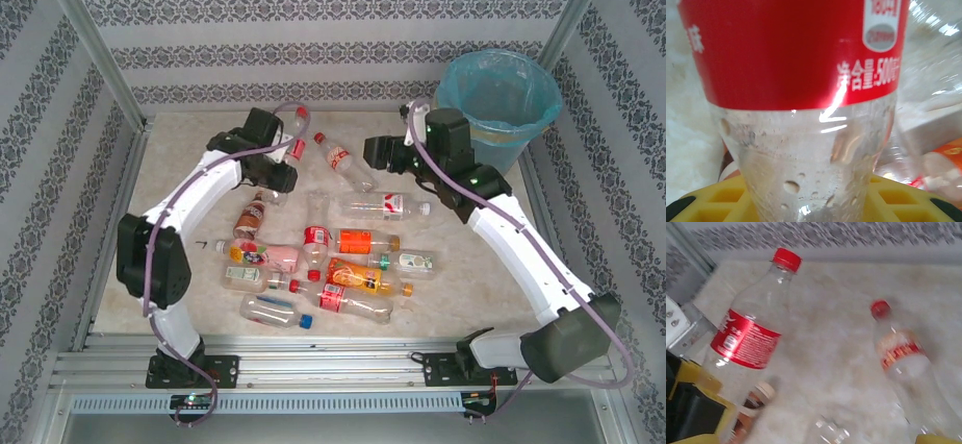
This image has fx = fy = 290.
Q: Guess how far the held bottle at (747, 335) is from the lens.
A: Around 0.290 m.
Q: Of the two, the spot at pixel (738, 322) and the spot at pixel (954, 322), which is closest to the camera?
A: The spot at pixel (738, 322).
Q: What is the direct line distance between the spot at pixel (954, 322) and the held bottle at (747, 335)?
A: Around 0.325 m.
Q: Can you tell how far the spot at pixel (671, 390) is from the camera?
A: Around 0.262 m.
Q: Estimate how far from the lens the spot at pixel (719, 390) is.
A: Around 0.301 m.
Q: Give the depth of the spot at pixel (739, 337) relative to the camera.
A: Around 0.289 m.
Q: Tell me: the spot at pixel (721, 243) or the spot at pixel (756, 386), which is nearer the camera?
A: The spot at pixel (756, 386).
